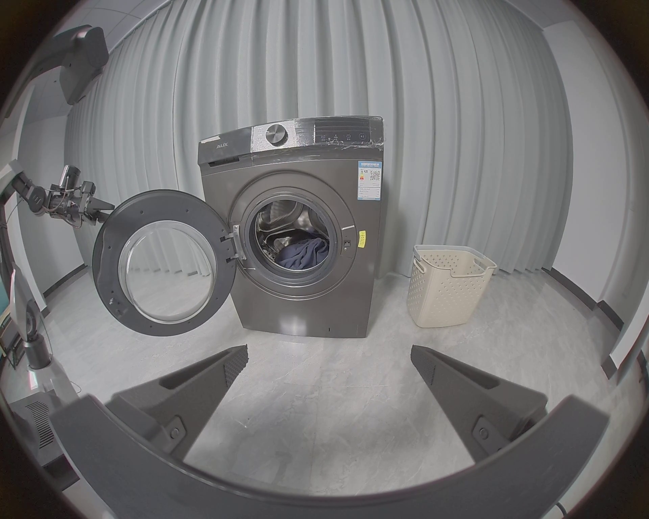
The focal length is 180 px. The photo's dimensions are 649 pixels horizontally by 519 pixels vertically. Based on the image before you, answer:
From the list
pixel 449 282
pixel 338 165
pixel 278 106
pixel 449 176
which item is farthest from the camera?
pixel 449 176

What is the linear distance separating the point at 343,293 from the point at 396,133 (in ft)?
3.00

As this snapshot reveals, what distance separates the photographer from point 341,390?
0.54m

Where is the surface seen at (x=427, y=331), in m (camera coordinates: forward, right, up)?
(0.754, 0.503, -0.360)

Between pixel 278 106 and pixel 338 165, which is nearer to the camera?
pixel 338 165

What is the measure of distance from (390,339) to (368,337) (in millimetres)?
102

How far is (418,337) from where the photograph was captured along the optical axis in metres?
0.73

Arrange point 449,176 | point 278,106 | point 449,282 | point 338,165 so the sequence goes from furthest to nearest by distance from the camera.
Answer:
point 449,176 → point 278,106 → point 449,282 → point 338,165

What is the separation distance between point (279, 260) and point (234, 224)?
29.0 centimetres

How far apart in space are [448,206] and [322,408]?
4.127 ft

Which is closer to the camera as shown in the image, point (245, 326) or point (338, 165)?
point (338, 165)

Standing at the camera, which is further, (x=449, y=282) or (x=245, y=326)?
(x=245, y=326)

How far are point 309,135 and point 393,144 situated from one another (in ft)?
2.20

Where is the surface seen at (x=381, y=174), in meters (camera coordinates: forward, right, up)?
(0.449, 0.156, 0.238)

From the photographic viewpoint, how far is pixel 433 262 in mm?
870

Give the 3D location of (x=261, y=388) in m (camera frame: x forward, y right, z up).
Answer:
(0.539, -0.237, -0.482)

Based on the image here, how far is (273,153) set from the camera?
0.44 meters

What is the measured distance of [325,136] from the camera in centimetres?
41.1

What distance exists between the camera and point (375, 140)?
0.40 metres

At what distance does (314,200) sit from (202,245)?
371mm

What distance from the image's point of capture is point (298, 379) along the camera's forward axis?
0.58m

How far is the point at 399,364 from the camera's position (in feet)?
2.03

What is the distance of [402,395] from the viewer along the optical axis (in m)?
0.50
